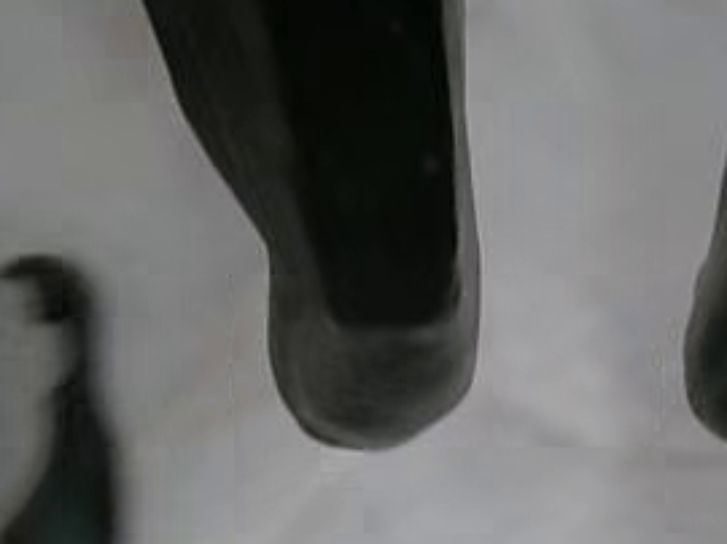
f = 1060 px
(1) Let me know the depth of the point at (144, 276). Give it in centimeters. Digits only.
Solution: 61.3
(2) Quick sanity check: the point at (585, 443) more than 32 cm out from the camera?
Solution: yes
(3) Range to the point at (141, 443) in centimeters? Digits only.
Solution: 59.3
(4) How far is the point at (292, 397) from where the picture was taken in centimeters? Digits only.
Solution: 9.2
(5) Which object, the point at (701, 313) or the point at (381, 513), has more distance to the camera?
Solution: point at (381, 513)
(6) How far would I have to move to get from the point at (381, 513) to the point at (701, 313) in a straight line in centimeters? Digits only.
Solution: 50.9
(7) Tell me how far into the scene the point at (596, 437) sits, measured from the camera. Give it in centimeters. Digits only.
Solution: 60.5
